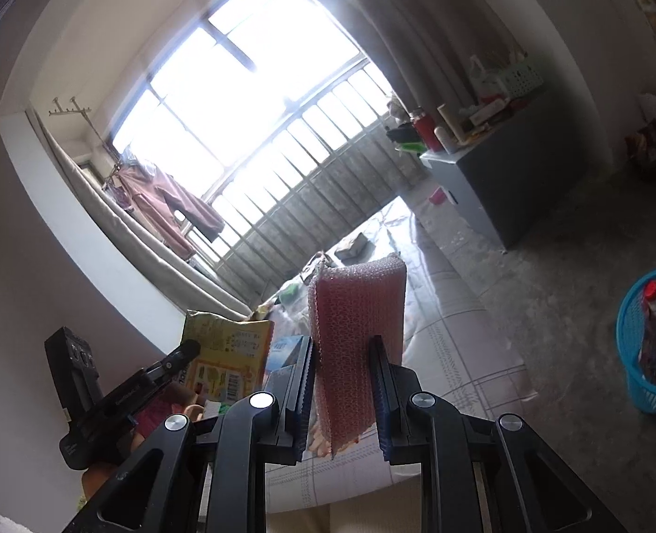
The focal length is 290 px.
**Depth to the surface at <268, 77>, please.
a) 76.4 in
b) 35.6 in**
a) 76.4 in

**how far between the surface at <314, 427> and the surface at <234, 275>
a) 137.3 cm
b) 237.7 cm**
b) 237.7 cm

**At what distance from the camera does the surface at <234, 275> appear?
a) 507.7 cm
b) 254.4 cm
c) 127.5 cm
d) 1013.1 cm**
b) 254.4 cm

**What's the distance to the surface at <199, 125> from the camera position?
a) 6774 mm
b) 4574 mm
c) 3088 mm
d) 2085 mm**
d) 2085 mm

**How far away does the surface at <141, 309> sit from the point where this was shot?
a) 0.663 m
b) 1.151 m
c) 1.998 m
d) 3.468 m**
b) 1.151 m

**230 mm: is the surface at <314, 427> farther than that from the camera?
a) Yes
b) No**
a) Yes

